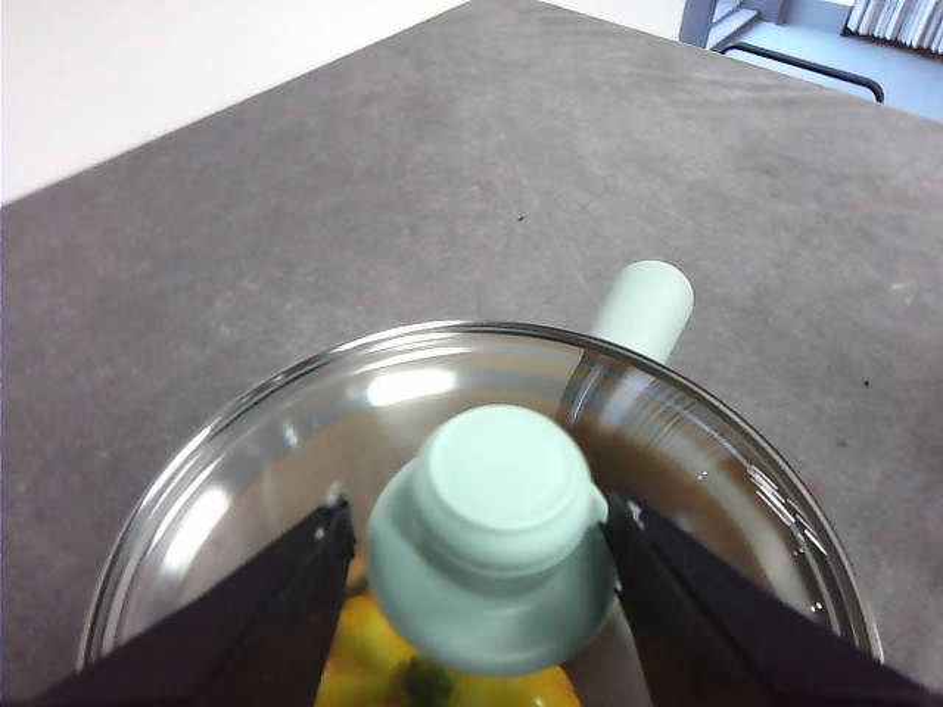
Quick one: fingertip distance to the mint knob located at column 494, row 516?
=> 1.8cm.
